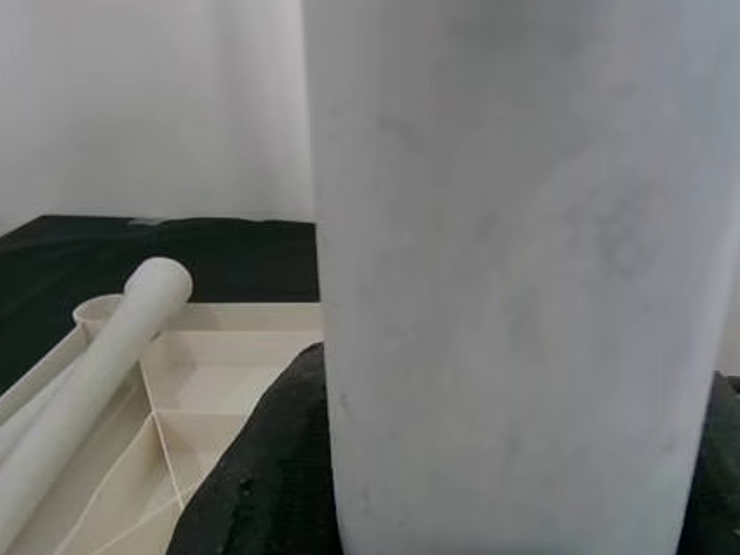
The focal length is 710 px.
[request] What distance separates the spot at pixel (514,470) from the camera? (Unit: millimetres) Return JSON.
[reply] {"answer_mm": 53}
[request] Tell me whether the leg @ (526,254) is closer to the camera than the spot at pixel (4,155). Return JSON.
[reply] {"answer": true}
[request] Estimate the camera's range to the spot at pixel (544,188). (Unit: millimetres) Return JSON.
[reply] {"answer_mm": 54}
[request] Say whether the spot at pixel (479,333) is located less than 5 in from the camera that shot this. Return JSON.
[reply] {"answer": true}
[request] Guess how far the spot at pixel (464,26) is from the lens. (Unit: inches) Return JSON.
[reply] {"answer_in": 2.1}
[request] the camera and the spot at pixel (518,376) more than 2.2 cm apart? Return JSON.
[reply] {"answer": true}
